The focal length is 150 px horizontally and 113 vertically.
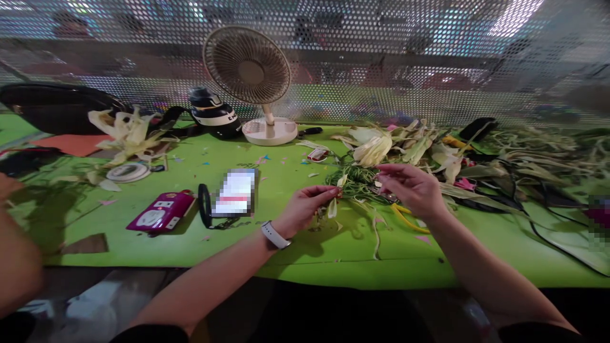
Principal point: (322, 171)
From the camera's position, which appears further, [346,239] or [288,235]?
[346,239]

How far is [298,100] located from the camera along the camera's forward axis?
0.691m

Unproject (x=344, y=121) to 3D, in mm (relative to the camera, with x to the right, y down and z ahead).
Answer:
(95, -278, 631)

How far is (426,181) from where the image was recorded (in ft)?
0.682

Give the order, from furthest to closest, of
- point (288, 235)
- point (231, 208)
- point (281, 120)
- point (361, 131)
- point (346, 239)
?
point (281, 120) > point (361, 131) > point (231, 208) > point (346, 239) > point (288, 235)

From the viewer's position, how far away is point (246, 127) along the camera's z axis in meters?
0.535

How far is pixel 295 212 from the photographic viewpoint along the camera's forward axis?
0.253 meters

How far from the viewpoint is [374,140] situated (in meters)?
0.403

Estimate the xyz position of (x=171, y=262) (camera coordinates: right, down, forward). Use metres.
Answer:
(-0.281, 0.226, 0.279)

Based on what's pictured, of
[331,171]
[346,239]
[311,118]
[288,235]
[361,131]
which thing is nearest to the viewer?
[288,235]

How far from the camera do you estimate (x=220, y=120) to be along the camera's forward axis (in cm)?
46.0

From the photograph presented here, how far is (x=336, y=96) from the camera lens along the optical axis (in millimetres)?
746

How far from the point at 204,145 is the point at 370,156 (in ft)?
1.744

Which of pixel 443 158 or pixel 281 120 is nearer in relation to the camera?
pixel 443 158

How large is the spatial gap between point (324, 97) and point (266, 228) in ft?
2.561

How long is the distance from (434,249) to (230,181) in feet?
1.647

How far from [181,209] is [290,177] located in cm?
25.2

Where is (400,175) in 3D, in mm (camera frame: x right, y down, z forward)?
(133, 10, 251)

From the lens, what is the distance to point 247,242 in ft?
0.768

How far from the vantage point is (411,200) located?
0.695ft

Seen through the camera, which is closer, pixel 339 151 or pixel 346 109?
pixel 339 151

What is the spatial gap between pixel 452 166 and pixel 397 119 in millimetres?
382

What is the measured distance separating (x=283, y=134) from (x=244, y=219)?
0.353 metres
